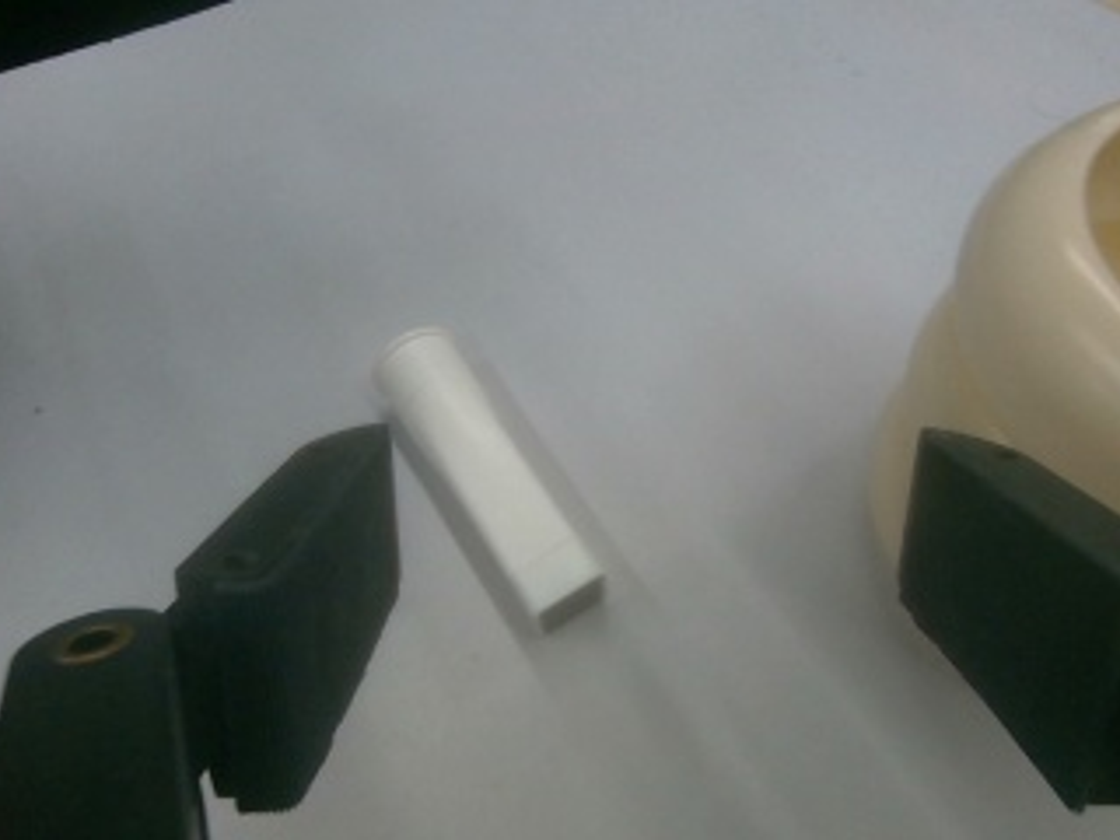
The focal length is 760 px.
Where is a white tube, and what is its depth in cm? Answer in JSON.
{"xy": [439, 400], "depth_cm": 20.5}
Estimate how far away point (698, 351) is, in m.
0.240
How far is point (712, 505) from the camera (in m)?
0.210
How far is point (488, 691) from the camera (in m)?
0.186
